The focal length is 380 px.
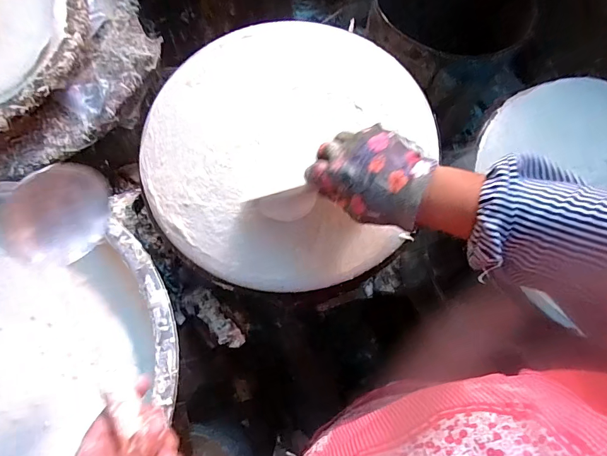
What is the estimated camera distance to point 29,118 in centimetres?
59.9

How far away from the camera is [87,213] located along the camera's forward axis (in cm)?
37.2

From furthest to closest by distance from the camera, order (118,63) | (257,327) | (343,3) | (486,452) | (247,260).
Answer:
1. (257,327)
2. (343,3)
3. (118,63)
4. (247,260)
5. (486,452)

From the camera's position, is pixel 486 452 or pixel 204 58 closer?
pixel 486 452

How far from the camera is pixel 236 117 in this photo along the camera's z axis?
0.485 m

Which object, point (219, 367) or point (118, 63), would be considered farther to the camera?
point (219, 367)

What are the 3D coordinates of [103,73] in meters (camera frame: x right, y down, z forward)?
(-0.334, -0.257, 0.632)

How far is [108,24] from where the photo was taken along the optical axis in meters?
0.649

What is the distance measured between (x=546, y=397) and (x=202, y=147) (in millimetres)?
424

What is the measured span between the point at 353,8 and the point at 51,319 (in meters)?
0.999

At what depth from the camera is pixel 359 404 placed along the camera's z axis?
1.500 ft

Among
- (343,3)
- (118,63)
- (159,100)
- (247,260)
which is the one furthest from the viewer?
(343,3)

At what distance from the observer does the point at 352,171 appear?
32.6cm

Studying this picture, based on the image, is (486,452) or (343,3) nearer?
(486,452)

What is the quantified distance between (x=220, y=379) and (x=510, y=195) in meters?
1.067

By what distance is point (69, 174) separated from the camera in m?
0.340

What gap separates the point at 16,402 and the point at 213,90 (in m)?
0.480

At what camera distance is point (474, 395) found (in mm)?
235

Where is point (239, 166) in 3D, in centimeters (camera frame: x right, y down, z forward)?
(-7.9, -7.6, 46.9)

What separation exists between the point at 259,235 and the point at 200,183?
0.101m

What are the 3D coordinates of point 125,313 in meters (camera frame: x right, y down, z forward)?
(-0.249, 0.119, 0.529)

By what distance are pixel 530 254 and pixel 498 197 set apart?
5.2 centimetres

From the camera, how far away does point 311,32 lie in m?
0.539
